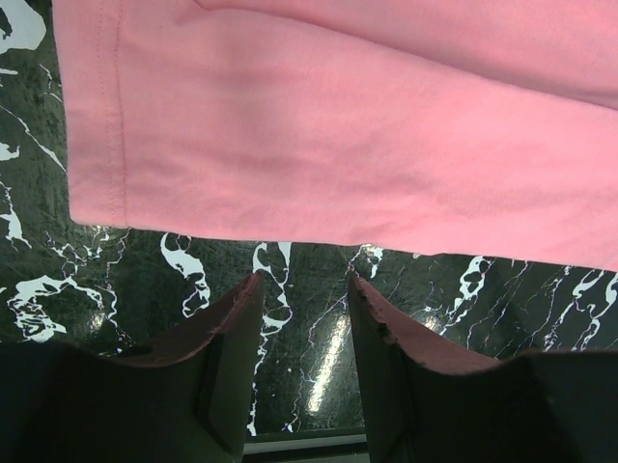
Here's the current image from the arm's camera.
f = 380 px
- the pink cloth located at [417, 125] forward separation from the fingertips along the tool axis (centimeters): 10
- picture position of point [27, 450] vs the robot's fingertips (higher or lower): lower
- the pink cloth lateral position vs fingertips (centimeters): right: 6
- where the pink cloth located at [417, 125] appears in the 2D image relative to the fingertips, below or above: above
